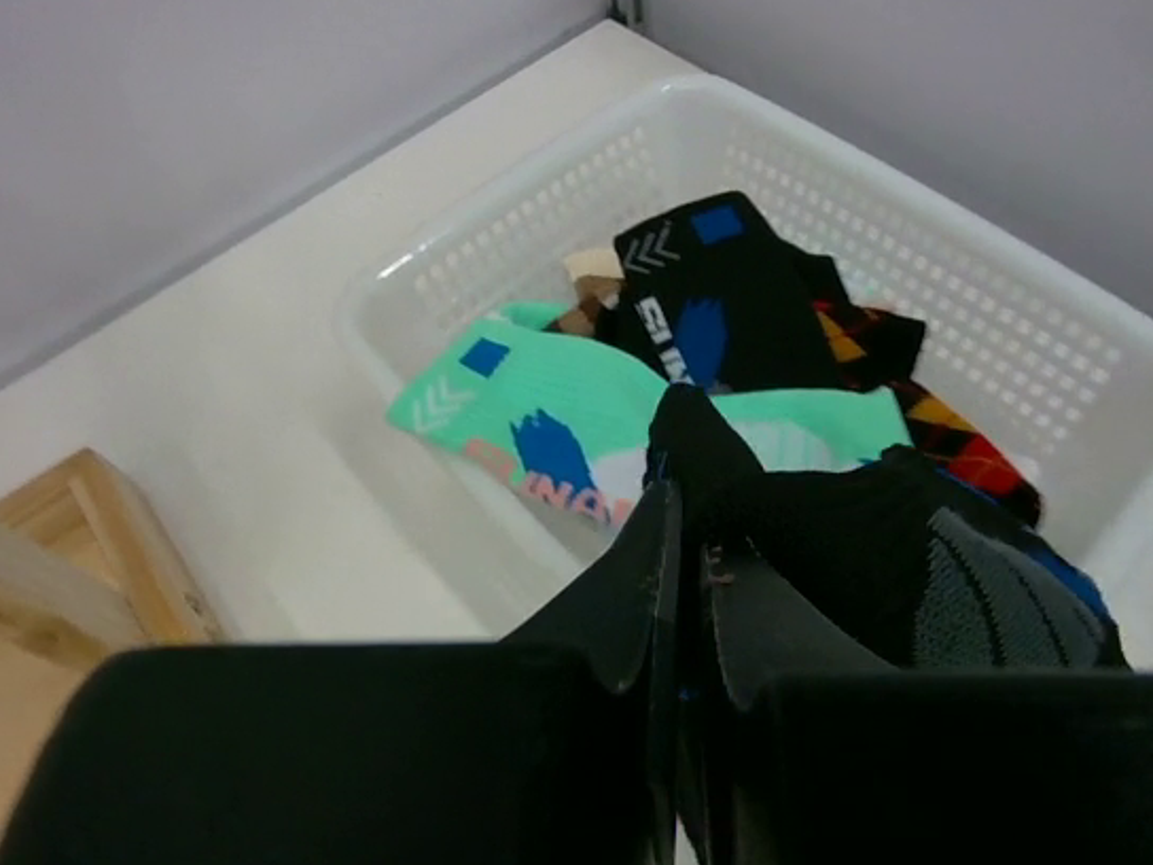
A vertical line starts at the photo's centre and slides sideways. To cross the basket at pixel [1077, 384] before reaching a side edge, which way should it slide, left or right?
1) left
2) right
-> 2) right
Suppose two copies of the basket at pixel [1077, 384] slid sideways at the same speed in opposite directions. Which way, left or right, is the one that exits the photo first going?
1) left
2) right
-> 2) right
